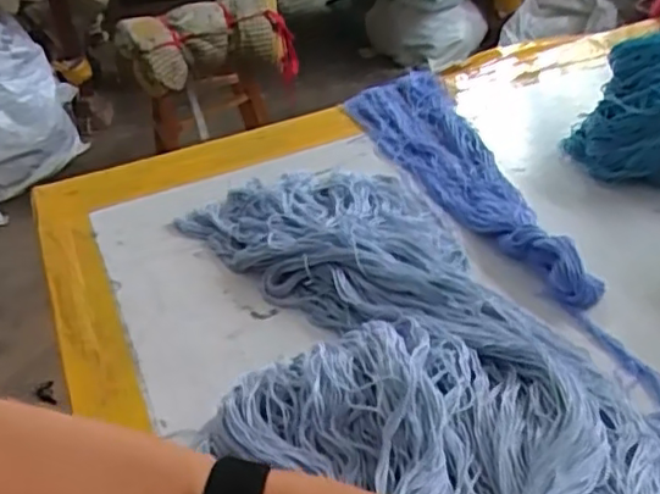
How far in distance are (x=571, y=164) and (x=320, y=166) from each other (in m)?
0.244

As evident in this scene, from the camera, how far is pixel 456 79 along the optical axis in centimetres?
86.1

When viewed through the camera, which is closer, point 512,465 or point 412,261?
point 512,465

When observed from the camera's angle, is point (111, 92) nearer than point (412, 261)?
No

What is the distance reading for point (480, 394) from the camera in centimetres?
42.9

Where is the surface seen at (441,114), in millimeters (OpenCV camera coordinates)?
(116, -139, 778)

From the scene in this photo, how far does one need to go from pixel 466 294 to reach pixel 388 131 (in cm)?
32.1

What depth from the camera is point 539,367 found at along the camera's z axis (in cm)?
42.9

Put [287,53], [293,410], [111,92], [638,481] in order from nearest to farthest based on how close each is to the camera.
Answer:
[638,481], [293,410], [287,53], [111,92]

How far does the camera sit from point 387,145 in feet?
2.527

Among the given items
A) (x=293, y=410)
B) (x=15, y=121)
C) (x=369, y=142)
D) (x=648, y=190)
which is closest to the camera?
(x=293, y=410)

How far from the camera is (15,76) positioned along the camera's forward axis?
80.79 inches

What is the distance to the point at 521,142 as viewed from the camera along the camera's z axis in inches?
32.41

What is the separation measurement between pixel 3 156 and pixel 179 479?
207.6 centimetres

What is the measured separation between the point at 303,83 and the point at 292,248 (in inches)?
89.02

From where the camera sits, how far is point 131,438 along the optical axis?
28.6 cm

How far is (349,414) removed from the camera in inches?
16.54

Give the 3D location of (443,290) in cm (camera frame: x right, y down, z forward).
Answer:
(7.7, 3.0, 51.0)

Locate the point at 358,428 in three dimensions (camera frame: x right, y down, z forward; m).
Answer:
(0.015, 0.101, 0.419)

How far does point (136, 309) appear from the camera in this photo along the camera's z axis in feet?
1.928

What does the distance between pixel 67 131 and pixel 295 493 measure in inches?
82.58

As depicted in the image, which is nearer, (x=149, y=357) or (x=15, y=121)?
(x=149, y=357)

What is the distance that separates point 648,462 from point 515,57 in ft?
2.066
